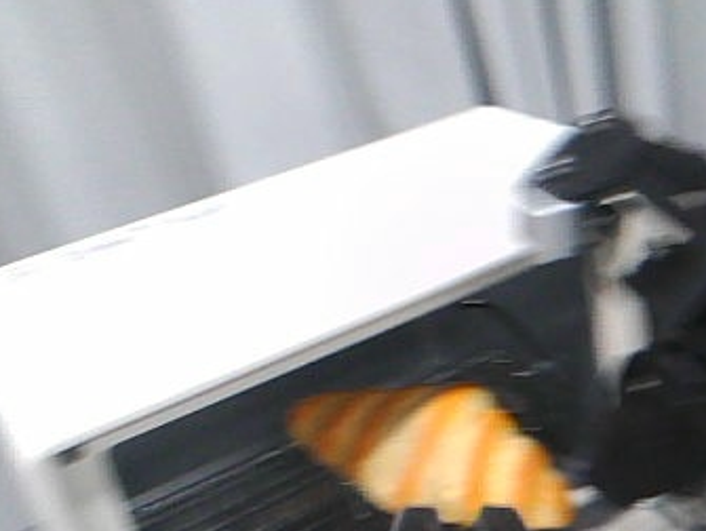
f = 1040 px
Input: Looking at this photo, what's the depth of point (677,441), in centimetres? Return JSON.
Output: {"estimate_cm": 37.3}
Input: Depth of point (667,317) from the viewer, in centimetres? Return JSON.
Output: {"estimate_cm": 36.0}
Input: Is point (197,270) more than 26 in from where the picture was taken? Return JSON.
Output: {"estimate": false}
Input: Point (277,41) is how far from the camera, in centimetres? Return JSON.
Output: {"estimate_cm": 69.3}
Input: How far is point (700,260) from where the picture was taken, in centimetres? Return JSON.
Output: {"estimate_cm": 34.7}
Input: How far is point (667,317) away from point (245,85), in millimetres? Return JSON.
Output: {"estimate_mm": 412}
